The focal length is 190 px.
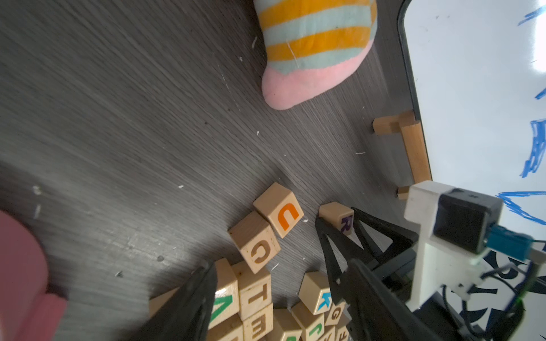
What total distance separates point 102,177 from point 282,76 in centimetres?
12.5

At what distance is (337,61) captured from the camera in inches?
4.47

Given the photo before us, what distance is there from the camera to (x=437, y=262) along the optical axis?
0.143 meters

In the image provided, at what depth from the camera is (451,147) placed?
0.794 feet

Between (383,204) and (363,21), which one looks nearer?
(363,21)

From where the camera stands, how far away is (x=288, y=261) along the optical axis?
0.217 meters

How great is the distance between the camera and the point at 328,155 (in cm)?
22.4

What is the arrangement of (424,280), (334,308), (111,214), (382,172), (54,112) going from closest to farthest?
1. (54,112)
2. (111,214)
3. (424,280)
4. (334,308)
5. (382,172)

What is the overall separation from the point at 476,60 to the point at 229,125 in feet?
0.751

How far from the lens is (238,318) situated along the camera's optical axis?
6.35 inches

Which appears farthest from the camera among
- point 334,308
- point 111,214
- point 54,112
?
point 334,308

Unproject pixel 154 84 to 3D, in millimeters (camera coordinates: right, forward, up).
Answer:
(-77, 120, 47)

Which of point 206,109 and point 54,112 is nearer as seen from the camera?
point 54,112

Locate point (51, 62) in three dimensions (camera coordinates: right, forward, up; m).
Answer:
(-0.113, 0.095, 0.048)

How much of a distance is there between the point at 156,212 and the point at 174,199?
0.044 ft

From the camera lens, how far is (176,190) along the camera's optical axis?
13.8 cm

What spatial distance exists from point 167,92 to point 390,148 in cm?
31.0

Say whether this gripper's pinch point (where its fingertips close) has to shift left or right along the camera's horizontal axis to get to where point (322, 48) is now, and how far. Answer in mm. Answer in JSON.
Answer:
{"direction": "right", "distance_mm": 25}

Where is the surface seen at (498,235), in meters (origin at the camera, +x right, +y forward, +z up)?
(0.134, 0.116, -0.041)

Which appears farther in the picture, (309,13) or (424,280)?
(424,280)

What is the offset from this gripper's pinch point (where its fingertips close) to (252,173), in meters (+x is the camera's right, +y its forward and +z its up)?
(-0.022, 0.076, 0.043)

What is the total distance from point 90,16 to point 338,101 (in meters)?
0.206

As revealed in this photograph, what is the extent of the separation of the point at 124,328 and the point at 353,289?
162mm

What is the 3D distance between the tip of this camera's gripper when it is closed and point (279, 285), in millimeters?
143

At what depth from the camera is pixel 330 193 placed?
9.43 inches

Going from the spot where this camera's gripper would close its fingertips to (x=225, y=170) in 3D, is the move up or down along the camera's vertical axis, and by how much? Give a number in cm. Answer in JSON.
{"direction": "up", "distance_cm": 4.6}

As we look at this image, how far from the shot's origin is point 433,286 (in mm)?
145
